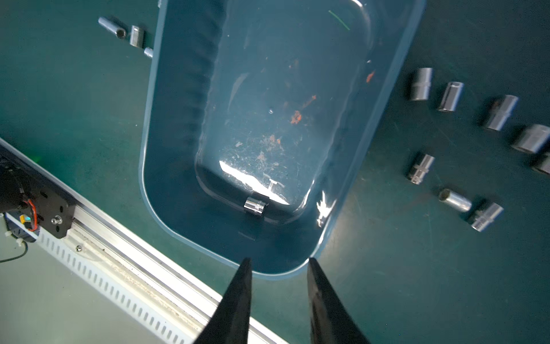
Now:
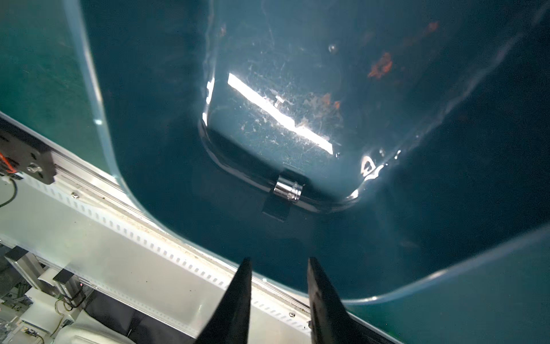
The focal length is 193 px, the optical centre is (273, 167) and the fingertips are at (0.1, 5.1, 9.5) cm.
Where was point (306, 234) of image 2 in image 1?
[268, 241]
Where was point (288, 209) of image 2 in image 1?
[255, 222]
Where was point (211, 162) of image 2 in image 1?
[201, 190]
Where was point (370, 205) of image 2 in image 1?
[313, 208]
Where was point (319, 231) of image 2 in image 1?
[277, 238]
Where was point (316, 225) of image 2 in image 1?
[276, 234]
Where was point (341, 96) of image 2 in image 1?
[280, 135]
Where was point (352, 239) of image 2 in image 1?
[301, 235]
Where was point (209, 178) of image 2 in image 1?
[197, 199]
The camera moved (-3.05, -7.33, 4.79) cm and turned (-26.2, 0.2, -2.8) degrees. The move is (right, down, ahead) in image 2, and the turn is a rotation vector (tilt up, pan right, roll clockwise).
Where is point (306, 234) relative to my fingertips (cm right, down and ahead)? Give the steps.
In image 1: (268, 241)
Lens distortion: small
Without the rotation = (268, 241) rotated by (26.2, -0.2, 2.8) degrees = (266, 149)
Disparity in y = 149 - 234 = -85 px
Pixels from centre = 149 - 167 = -18 px
Depth = (focal length * move down - pixels from centre * move ahead) / disparity = (193 * (-7.33) - (-18) * 4.79) / (-85) = (-1414.69 - (-86.22)) / (-85) = -1328.47 / (-85) = 15.6 cm
Right of the camera: about 2.6 cm
Down from the camera: about 5.1 cm
Offset = (right, down, depth) - fingertips = (2.6, 5.1, 15.6) - (0.1, 5.1, 9.5) = (2.5, 0.0, 6.1) cm
If I closed now, would that point be between the fingertips? no
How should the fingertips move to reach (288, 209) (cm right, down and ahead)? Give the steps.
In image 1: (255, 222)
Lens distortion: small
Without the rotation = (255, 222) rotated by (26.2, -0.2, 2.8) degrees = (254, 131)
Disparity in y = 131 - 209 = -78 px
Pixels from centre = 131 - 167 = -36 px
Depth = (focal length * move down - pixels from centre * move ahead) / disparity = (193 * (-7.33) - (-36) * 4.79) / (-78) = (-1414.69 - (-172.44)) / (-78) = -1242.25 / (-78) = 15.9 cm
Right of the camera: about 1.2 cm
Down from the camera: about 3.2 cm
Offset = (right, down, depth) - fingertips = (1.2, 3.2, 15.9) - (0.1, 5.1, 9.5) = (1.1, -1.9, 6.4) cm
If I closed now, would that point be between the fingertips? no
